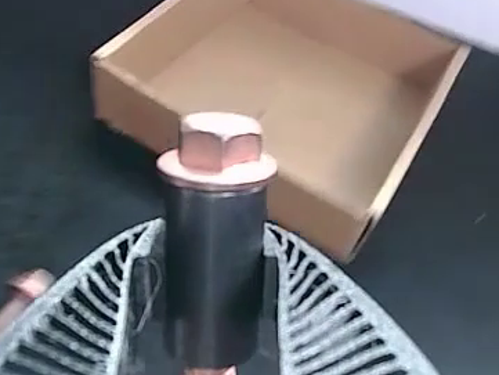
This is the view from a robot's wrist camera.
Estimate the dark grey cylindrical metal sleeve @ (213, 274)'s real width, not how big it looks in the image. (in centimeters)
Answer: A grasp on the dark grey cylindrical metal sleeve @ (213, 274) requires a jaw opening of about 1.9 cm.
